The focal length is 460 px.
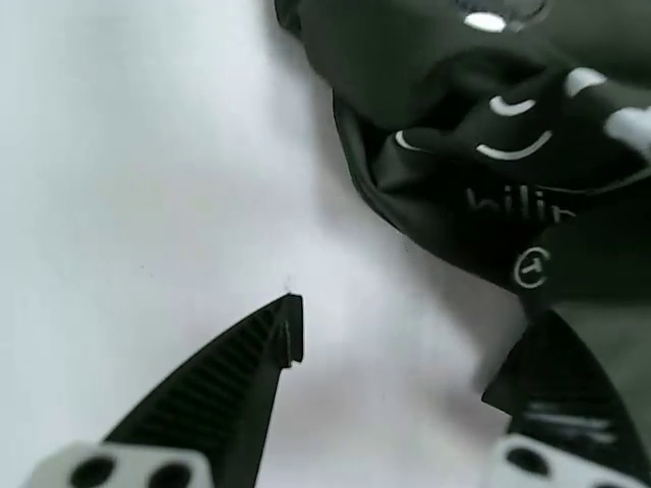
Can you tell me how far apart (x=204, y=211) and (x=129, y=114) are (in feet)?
0.20

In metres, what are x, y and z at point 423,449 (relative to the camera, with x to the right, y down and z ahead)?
(0.046, 0.096, 0.215)

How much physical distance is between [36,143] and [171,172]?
0.08 meters

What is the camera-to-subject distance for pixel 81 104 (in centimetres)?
23.5

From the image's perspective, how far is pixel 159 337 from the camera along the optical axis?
0.798 ft

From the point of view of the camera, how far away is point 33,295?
0.26 metres

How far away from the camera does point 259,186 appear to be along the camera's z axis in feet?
0.71

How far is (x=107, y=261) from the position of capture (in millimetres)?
245

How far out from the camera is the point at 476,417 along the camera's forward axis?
0.677 feet

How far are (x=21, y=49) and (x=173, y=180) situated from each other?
0.362 ft

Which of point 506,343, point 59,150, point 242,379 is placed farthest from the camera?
point 59,150

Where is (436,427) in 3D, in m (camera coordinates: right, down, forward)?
(0.051, 0.084, 0.211)

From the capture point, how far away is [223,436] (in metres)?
0.08

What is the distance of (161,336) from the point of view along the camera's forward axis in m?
0.24

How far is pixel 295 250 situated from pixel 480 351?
0.09 meters

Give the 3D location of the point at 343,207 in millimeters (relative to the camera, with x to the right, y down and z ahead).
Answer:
(8, -16, 207)

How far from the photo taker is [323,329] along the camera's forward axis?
0.22 m

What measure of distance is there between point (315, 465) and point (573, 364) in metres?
0.17

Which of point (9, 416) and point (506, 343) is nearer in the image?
point (506, 343)

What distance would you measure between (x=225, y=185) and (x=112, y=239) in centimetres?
7.2

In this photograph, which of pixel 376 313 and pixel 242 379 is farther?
pixel 376 313

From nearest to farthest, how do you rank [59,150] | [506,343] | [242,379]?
[242,379], [506,343], [59,150]

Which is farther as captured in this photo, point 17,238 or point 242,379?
point 17,238
